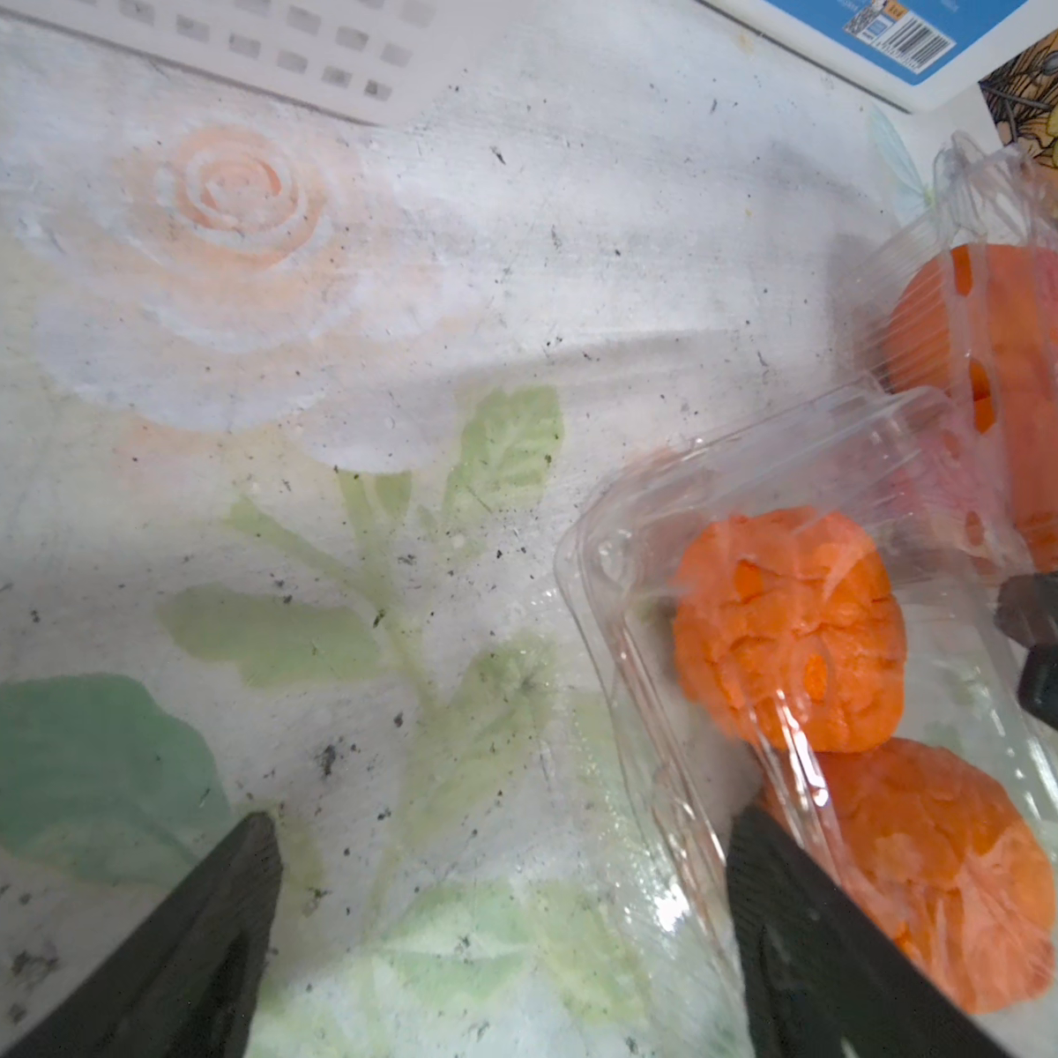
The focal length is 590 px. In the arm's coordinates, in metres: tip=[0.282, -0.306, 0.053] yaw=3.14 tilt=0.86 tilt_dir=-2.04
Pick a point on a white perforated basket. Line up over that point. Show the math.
White perforated basket: at (356, 56)
Going straight down, the gripper lands at: (419, 803)
Offset right in the image ~ -0.031 m
Offset up in the image ~ 0.154 m
Image right, in the arm's axes = (cos(yaw), sin(yaw)) = (cos(3.14), sin(3.14)) = (-1.000, 0.002)
Image up, in the arm's axes = (-sin(yaw), cos(yaw)) = (-0.002, -1.000)
Move = offset right * image right + offset up * image up = -0.031 * (-1.000, 0.002) + 0.154 * (-0.002, -1.000) = (0.031, -0.154) m
Goal = tip + move = (0.282, -0.306) + (0.031, -0.154) = (0.313, -0.460) m
Distance to move = sqrt(0.031**2 + (-0.154)**2) = 0.157 m
Lined up before moving (within 0.02 m)? 0.157 >= 0.02, so no
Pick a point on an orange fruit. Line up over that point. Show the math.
Orange fruit: at (786, 629)
Going straight down, the gripper lands at: (419, 803)
Offset right in the image ~ 0.084 m
Offset up in the image ~ 0.036 m
Image right, in the arm's axes = (cos(yaw), sin(yaw)) = (cos(3.14), sin(3.14)) = (-1.000, 0.002)
Image up, in the arm's axes = (-sin(yaw), cos(yaw)) = (-0.002, -1.000)
Move = offset right * image right + offset up * image up = 0.084 * (-1.000, 0.002) + 0.036 * (-0.002, -1.000) = (-0.084, -0.036) m
Goal = tip + move = (0.282, -0.306) + (-0.084, -0.036) = (0.198, -0.342) m
Distance to move = sqrt((-0.084)**2 + (-0.036)**2) = 0.091 m
Lined up before moving (within 0.02 m)? 0.091 >= 0.02, so no
